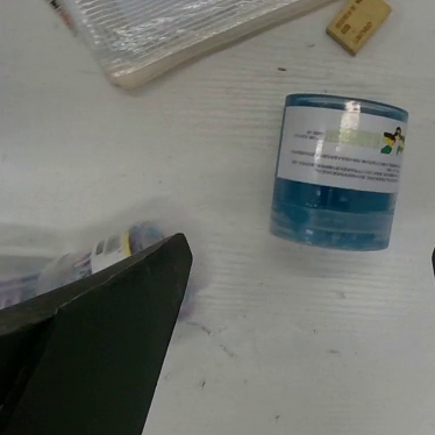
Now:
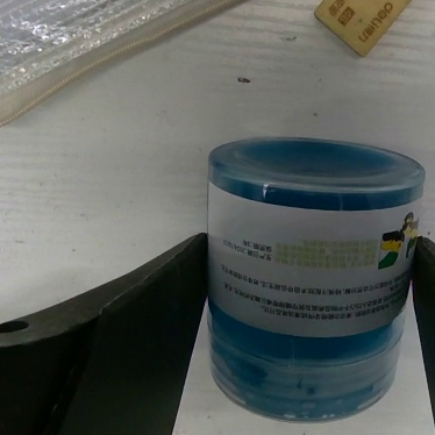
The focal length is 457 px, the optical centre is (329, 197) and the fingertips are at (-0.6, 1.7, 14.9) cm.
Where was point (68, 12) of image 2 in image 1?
[183, 22]
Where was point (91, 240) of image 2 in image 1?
[173, 174]
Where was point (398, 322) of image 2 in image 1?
[392, 199]
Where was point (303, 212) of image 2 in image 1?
[342, 112]
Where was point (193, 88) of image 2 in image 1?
[250, 74]
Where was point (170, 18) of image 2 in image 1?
[243, 28]
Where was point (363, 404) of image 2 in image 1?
[367, 246]
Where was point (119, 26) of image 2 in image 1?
[214, 30]
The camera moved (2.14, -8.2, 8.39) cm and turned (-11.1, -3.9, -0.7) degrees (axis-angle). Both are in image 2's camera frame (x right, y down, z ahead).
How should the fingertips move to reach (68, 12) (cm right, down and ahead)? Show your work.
In image 1: (183, 22)
Lens distortion: small
Corrected for the turn = (183, 22) rotated by (11.1, 3.9, 0.7) degrees = (207, -86)
Parallax in x = 207 - 68 = 139 px
Pixels from centre = 207 - 329 = -122 px
Depth = (focal length × move right - pixels from centre × move ahead) / parallax = (457 × 2.14 - (-122) × 8.39) / 139 = (977.98 - (-1023.58)) / 139 = 2001.56 / 139 = 14.4 cm
Right of the camera ≈ -8.4 cm
Down from the camera ≈ -5.9 cm
Offset = (right, down, depth) - fingertips = (-8.4, -5.9, 14.4) - (-0.6, 1.7, 14.9) = (-7.8, -7.6, -0.5) cm
If I closed now, would that point be between the fingertips? no
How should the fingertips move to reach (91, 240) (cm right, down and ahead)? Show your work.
In image 1: (173, 174)
Lens distortion: small
Corrected for the turn = (173, 174) rotated by (11.1, 3.9, 0.7) degrees = (204, 83)
Parallax in y = 83 - 240 = -157 px
Pixels from centre = 83 - 197 = -114 px
Depth = (focal length × move down - pixels from centre × move ahead) / parallax = (457 × (-8.2) - (-114) × 8.39) / (-157) = (-3747.4 - (-956.46)) / (-157) = -2790.94 / (-157) = 17.8 cm
Right of the camera = (x - centre x) × depth / focal length = (91 - 329) × 17.8 / 457 = -9.3 cm
Down from the camera = (y - centre y) × depth / focal length = (240 - 197) × 17.8 / 457 = 1.7 cm
Offset = (right, down, depth) - fingertips = (-9.3, 1.7, 17.8) - (-0.6, 1.7, 14.9) = (-8.7, 0.0, 2.9) cm
If I closed now, would that point be between the fingertips? no
